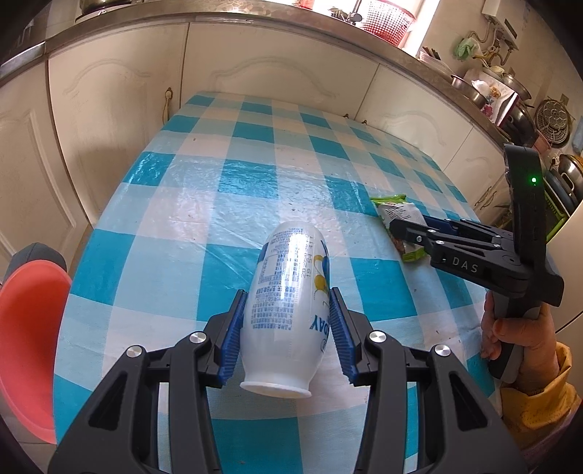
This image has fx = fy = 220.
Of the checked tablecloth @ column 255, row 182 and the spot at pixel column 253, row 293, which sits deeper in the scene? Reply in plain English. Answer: In this photo, of the checked tablecloth @ column 255, row 182 and the spot at pixel column 253, row 293, the more distant one is the checked tablecloth @ column 255, row 182.
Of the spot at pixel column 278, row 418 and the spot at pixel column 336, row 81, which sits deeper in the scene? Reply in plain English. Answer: In this photo, of the spot at pixel column 278, row 418 and the spot at pixel column 336, row 81, the more distant one is the spot at pixel column 336, row 81.
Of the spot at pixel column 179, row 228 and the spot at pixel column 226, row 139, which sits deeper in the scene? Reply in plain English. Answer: In this photo, of the spot at pixel column 179, row 228 and the spot at pixel column 226, row 139, the more distant one is the spot at pixel column 226, row 139.
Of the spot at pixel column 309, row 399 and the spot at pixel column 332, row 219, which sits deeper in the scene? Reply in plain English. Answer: In this photo, of the spot at pixel column 309, row 399 and the spot at pixel column 332, row 219, the more distant one is the spot at pixel column 332, row 219.
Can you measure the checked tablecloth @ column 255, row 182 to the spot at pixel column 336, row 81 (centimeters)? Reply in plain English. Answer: The real-world distance between the checked tablecloth @ column 255, row 182 and the spot at pixel column 336, row 81 is approximately 35.6 cm.
